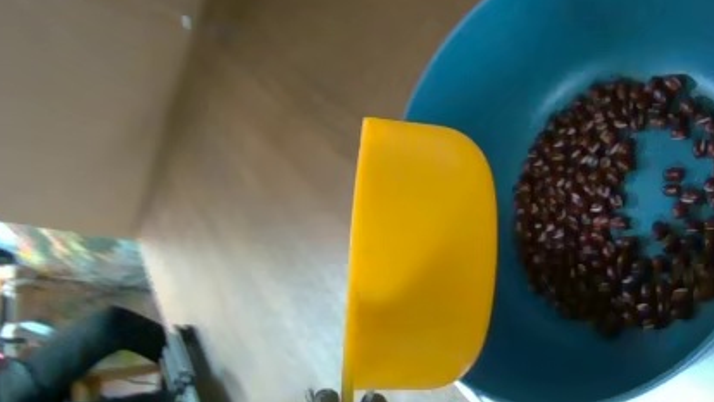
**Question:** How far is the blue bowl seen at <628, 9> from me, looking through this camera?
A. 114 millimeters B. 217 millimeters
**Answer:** B.

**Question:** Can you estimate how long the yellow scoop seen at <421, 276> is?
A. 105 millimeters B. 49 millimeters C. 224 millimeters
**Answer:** B.

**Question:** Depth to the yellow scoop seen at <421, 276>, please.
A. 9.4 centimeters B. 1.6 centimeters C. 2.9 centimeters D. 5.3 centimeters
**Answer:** A.

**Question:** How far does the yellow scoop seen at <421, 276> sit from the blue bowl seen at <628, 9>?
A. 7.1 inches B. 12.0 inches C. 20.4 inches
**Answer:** A.

